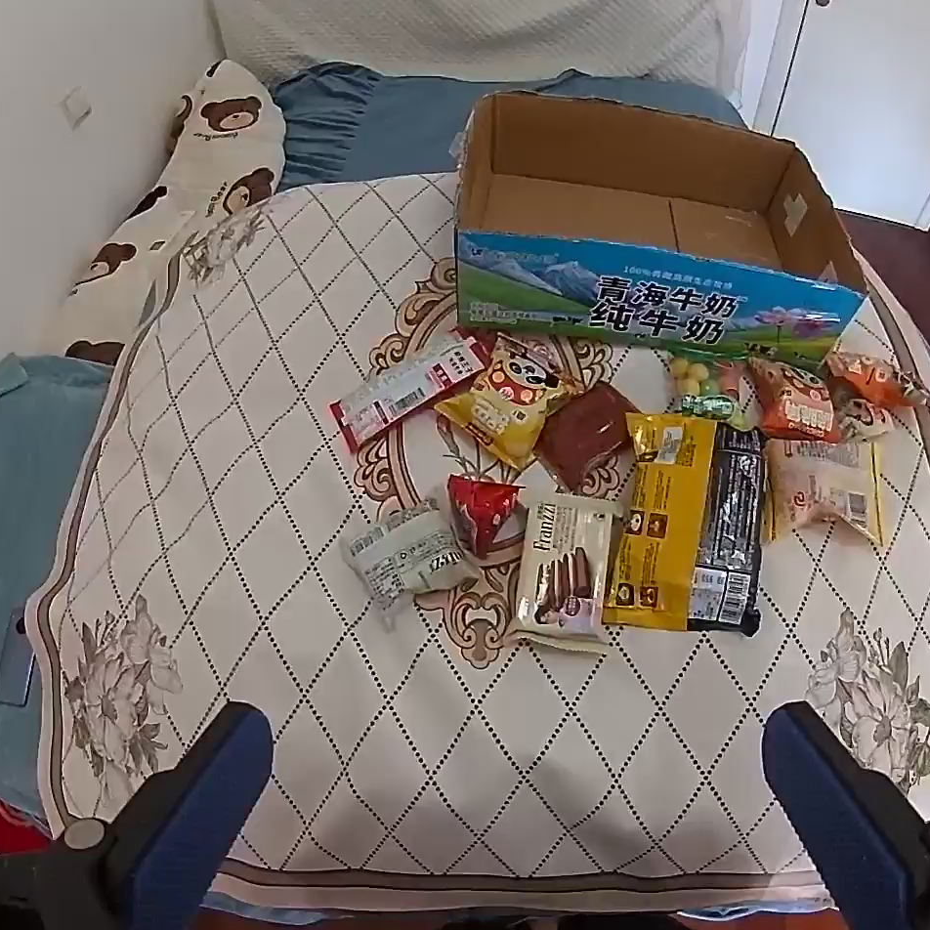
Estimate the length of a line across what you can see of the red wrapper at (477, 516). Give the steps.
Real size ~ 5.6 cm
Endpoints: (471, 552), (484, 480)
Size in the image = sqrt((484 - 471)**2 + (552 - 480)**2) = 73 px
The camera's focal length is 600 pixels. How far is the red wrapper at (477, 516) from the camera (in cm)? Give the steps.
Distance = focal length * real size / size in the image = 600 * 5.6 / 73 = 46.0 cm
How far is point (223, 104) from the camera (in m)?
1.096
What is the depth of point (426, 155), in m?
1.194
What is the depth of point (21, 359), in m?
0.795
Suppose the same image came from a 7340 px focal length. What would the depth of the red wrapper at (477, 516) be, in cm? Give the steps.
Distance = focal length * real size / size in the image = 7340 * 5.6 / 73 = 563.1 cm
